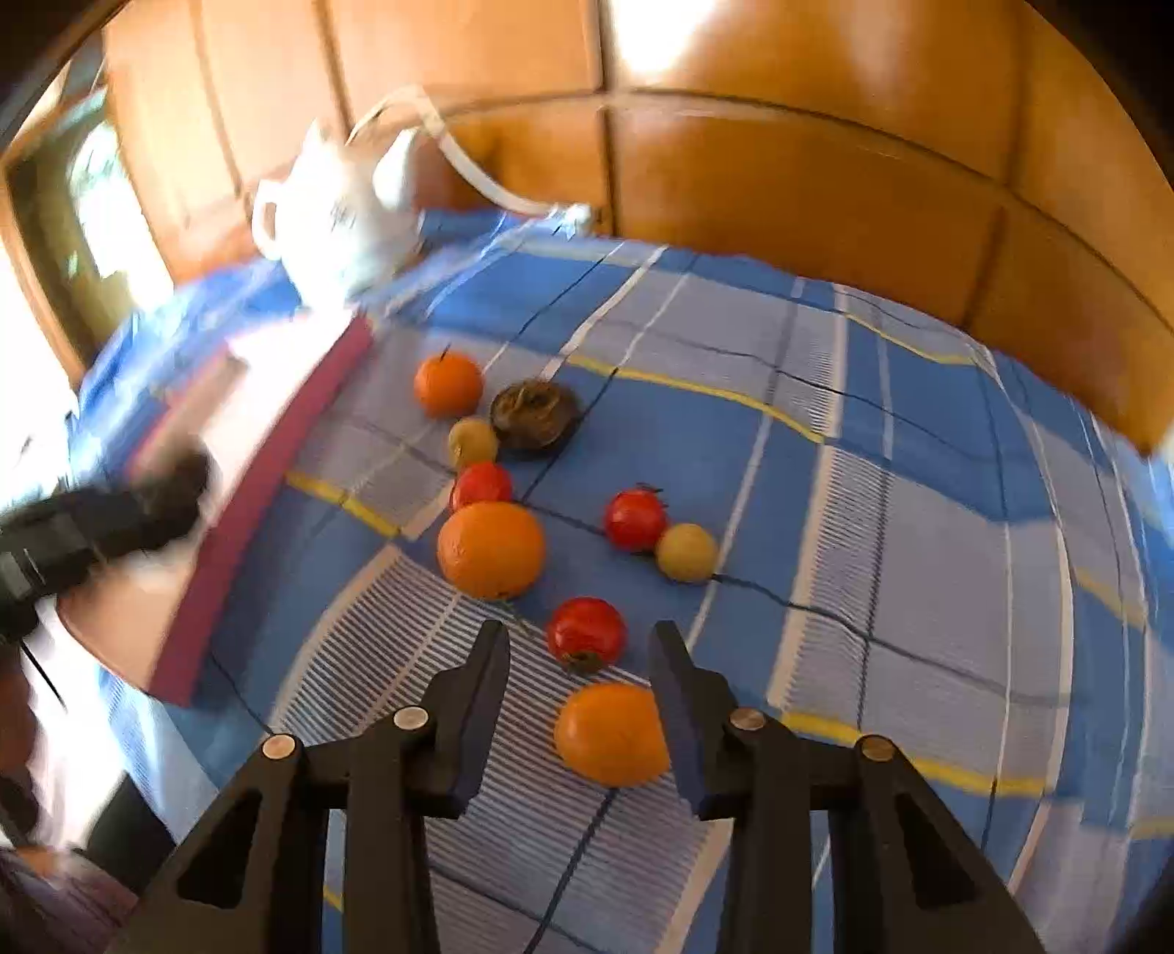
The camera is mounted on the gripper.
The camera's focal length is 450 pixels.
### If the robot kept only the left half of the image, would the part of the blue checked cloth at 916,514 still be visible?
no

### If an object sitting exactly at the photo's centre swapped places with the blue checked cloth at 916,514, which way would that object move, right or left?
right

